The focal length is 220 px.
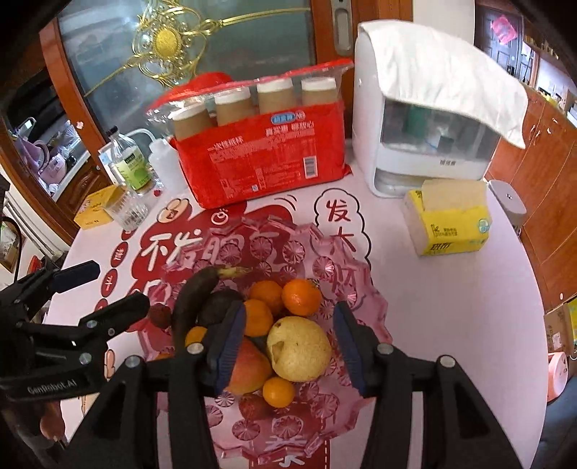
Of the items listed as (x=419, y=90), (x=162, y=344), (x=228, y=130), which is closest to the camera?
(x=419, y=90)

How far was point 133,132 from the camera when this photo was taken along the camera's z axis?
0.313 m

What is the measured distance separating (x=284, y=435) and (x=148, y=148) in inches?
23.18

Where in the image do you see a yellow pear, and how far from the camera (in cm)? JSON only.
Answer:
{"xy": [299, 349], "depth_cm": 18.3}

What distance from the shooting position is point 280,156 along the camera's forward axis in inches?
12.73

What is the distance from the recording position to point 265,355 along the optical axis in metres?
0.205

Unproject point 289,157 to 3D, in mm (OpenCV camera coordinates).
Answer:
(1, -144, 329)

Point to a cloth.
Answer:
[441,69]

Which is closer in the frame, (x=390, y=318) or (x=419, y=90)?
(x=419, y=90)

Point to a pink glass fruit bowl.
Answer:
(346, 260)

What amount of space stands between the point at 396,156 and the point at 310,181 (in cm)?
15.9

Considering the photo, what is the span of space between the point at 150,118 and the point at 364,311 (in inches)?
15.38

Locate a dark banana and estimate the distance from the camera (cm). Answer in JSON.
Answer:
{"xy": [190, 303], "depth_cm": 22.6}

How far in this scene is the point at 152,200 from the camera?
1.435ft

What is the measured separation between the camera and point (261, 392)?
18.8 centimetres

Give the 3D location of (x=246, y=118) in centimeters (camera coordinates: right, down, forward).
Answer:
(-6.0, -18.2, 26.5)

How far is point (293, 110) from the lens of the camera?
0.269 meters

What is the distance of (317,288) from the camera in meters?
0.240

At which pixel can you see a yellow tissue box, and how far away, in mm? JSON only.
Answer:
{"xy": [450, 223], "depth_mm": 251}

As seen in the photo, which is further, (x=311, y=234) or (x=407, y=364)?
(x=311, y=234)

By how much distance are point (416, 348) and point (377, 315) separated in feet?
0.326

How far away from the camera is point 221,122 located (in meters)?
0.273

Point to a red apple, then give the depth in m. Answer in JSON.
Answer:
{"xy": [249, 367], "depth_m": 0.186}
